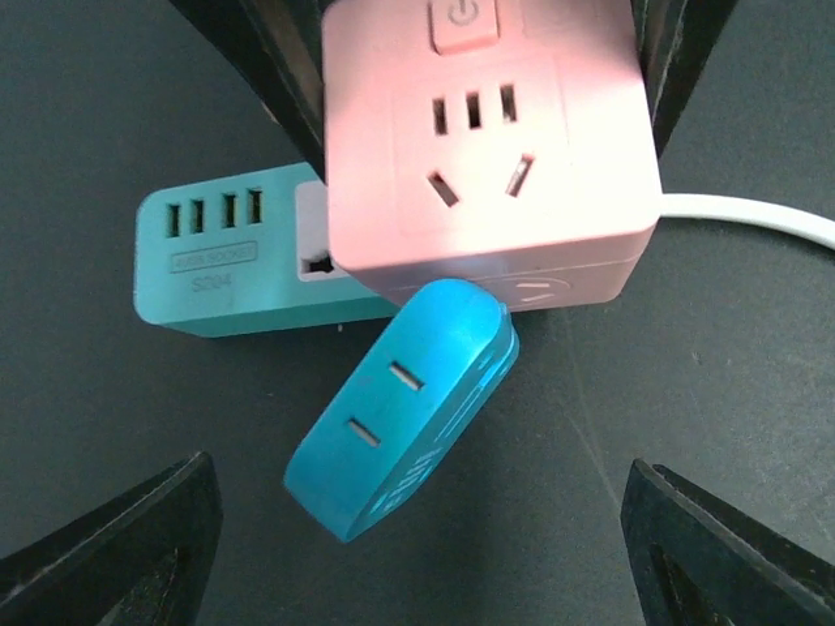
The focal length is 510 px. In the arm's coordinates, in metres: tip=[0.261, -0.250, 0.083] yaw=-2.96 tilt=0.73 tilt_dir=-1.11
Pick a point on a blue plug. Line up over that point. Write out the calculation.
Blue plug: pixel (433, 368)
Where the gripper would land: (478, 474)
Error right in the image: about 0.004 m
Error up in the image: about 0.023 m
Image right, in the arm's axes = (cos(yaw), sin(yaw)) = (cos(-2.96), sin(-2.96)) = (-0.984, -0.181)
Image up, in the arm's axes = (-sin(yaw), cos(yaw)) = (0.181, -0.984)
Move = error right * image right + error up * image up = 0.004 * (-0.984, -0.181) + 0.023 * (0.181, -0.984) = (0.000, -0.023) m
Goal = tip + move = (0.261, -0.250) + (0.000, -0.023) = (0.261, -0.273) m
Distance to move = sqrt(0.000^2 + (-0.023)^2) = 0.023 m
Lined up already (within 0.02 m)? 0.023 >= 0.02, so no
